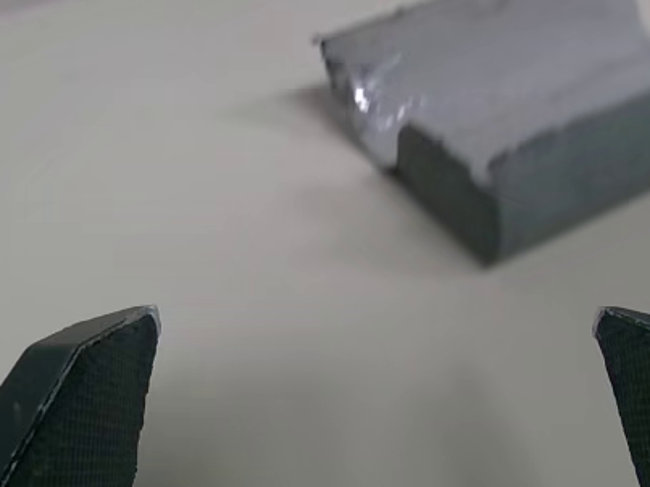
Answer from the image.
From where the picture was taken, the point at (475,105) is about 26.3 cm away.
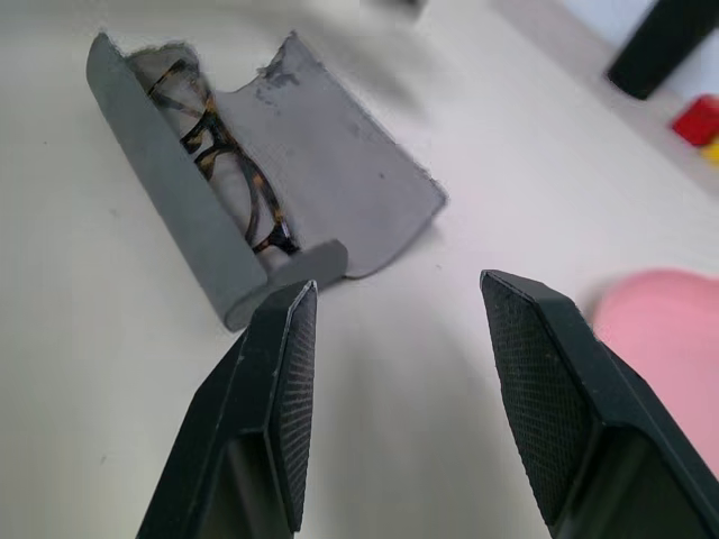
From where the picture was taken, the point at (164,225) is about 20.1 cm away.
